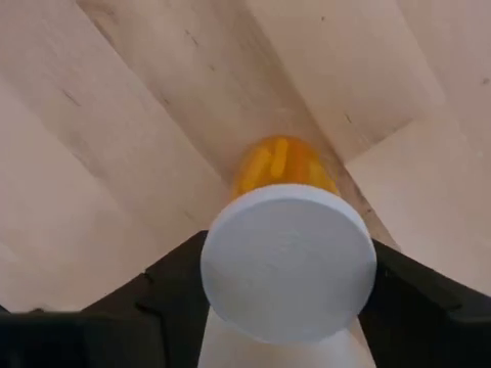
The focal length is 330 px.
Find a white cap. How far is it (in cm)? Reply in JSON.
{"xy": [288, 257], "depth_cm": 7.8}
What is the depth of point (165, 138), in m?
0.136
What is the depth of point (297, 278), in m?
0.080
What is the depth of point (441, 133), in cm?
12.9
